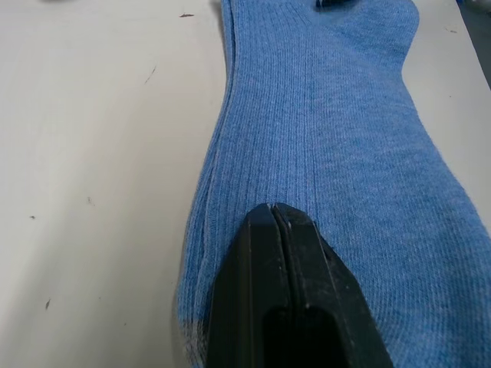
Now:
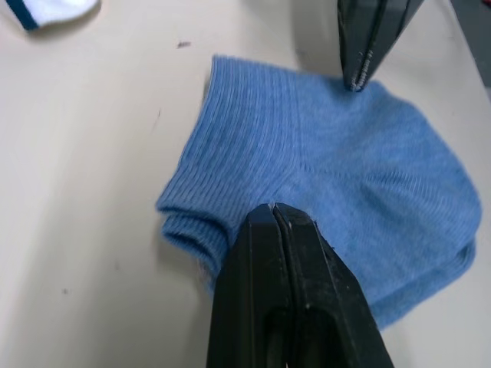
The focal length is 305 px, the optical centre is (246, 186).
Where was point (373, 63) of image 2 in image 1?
moved
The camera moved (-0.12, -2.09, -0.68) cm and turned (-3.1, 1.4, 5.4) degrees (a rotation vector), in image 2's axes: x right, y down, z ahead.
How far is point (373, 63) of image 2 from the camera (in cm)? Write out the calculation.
In image 1: it moved, so can't triangulate
Estimated depth: about 12.5 cm
